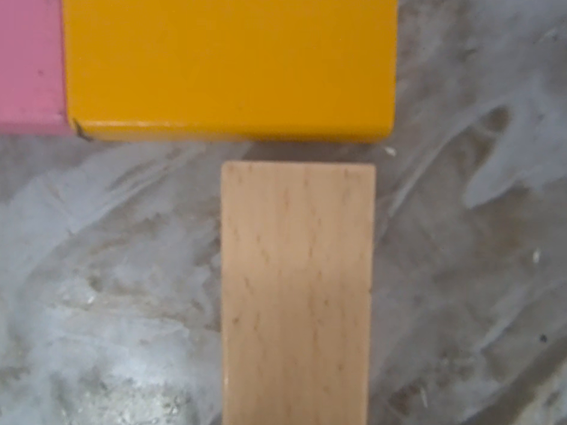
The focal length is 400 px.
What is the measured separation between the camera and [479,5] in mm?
89

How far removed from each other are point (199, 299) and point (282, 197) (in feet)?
0.107

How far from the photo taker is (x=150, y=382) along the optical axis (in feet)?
0.304

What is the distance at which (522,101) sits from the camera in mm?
89

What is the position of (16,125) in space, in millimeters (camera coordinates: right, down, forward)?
(-50, -15, 80)

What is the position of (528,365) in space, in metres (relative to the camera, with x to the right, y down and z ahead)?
(0.058, 0.034, 0.090)

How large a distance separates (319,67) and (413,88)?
26mm

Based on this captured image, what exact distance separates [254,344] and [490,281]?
0.183ft

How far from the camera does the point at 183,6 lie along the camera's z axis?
0.076 metres

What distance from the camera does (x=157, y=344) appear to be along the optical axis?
3.64 inches

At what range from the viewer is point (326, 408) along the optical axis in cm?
7.6

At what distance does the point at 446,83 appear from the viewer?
3.53 inches

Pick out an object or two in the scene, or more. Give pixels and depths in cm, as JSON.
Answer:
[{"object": "tan block", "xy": [297, 302], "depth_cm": 7.6}]

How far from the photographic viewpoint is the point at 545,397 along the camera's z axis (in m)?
0.090

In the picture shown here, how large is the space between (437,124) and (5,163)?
9.5 centimetres
